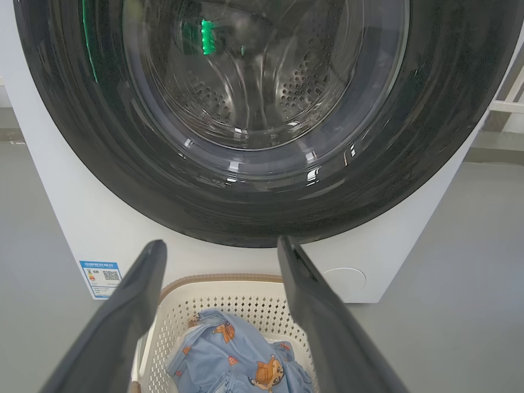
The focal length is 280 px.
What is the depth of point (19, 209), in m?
0.745
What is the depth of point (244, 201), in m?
0.367
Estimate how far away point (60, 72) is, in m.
0.276
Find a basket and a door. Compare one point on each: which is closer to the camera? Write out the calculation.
Basket: pixel (219, 287), depth ≈ 46.3 cm
Door: pixel (264, 208), depth ≈ 37.0 cm
Depths: 37.0 < 46.3
Answer: door
